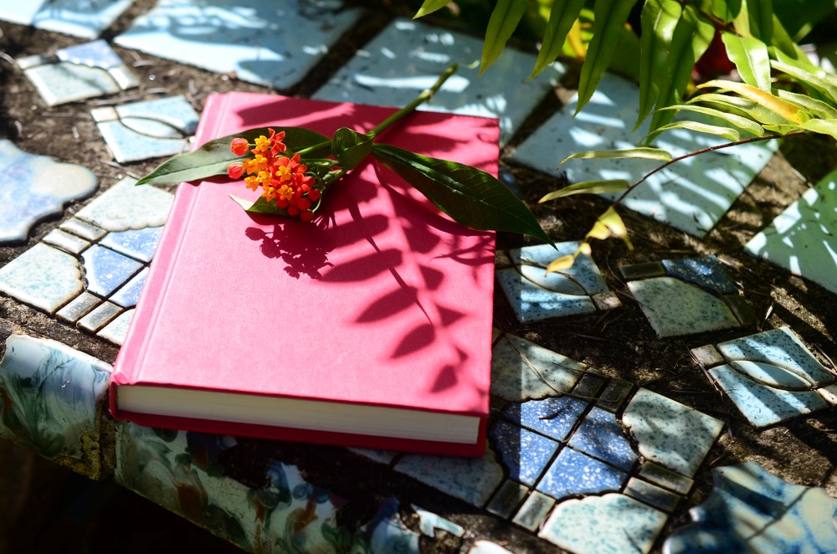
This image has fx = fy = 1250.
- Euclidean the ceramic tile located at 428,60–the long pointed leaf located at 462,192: 17.5 centimetres
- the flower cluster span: 4.6 centimetres
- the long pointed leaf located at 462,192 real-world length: 8.7 centimetres
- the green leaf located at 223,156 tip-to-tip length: 8.7 centimetres
